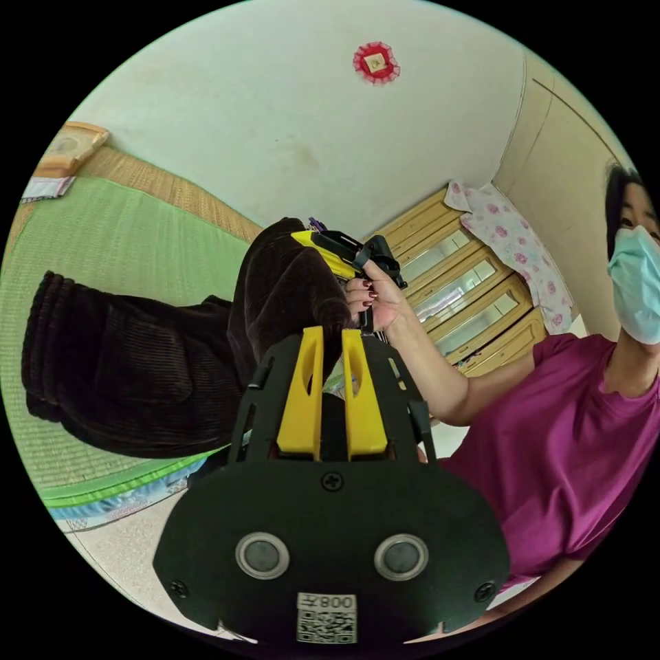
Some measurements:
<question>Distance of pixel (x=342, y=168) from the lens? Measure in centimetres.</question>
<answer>122.2 centimetres, roughly.</answer>
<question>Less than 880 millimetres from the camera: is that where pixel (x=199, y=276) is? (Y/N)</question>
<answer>Y</answer>
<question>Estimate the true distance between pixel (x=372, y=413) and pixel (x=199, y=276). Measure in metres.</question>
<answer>Roughly 0.804 metres.</answer>
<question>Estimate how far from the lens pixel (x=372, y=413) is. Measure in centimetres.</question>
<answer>That's 7.4 centimetres.</answer>
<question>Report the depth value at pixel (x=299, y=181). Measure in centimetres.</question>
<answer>Roughly 119.7 centimetres from the viewpoint.</answer>
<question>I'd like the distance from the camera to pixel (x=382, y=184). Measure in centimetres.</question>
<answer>Looks like 157.1 centimetres.</answer>
